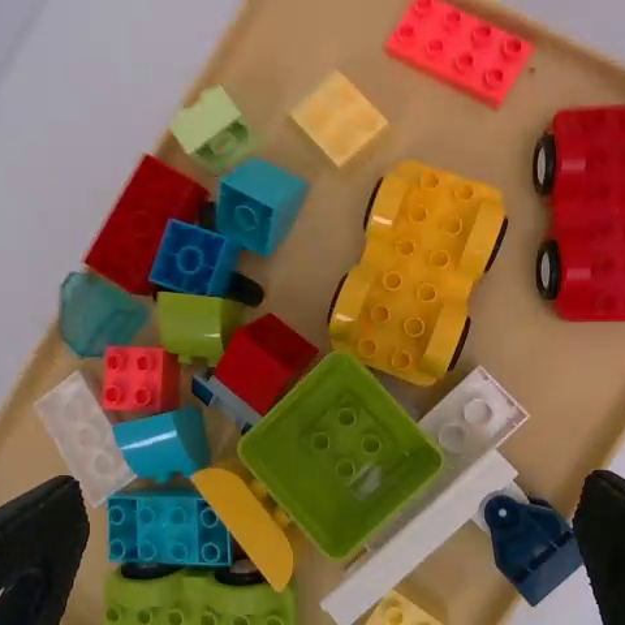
From the hand camera's perspective, the light yellow block is offset from the gripper centerline by 0.052 m up.
To face the flat red brick head-on, the hand should translate 0.062 m right and 0.081 m up.
Centering the tool tip on the light yellow block calls for a sideways translation of 0.004 m right.
In the pointing direction, the distance still to close between the jaws and the light yellow block is 0.188 m.
